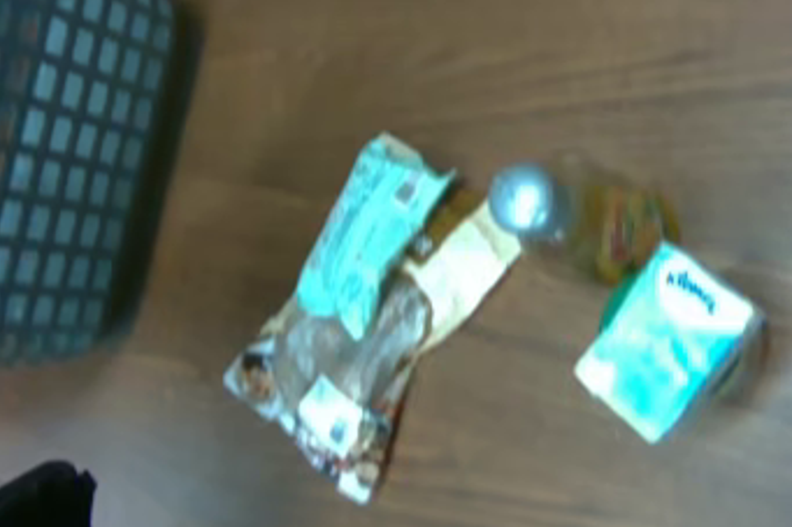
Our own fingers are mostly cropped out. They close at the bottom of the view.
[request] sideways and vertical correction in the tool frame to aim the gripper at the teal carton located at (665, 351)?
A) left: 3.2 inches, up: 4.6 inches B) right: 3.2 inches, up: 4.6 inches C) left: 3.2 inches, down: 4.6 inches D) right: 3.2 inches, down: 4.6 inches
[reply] D)
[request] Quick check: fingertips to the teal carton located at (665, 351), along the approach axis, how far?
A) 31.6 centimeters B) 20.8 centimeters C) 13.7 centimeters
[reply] B)
